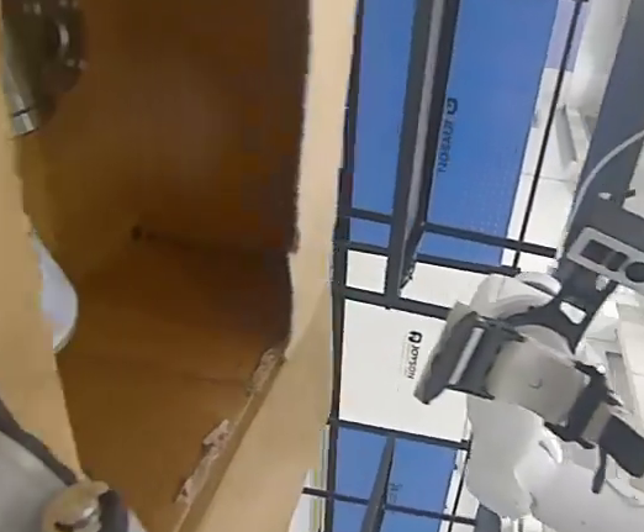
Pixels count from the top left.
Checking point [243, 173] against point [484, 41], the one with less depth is point [243, 173].
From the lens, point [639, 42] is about 35.5 in away.
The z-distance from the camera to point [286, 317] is 15.6 in.
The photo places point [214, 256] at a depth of 17.9 in.
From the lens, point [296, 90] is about 15.7 in away.
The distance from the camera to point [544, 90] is 112.3 in.
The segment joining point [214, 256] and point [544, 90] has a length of 110.1 in.
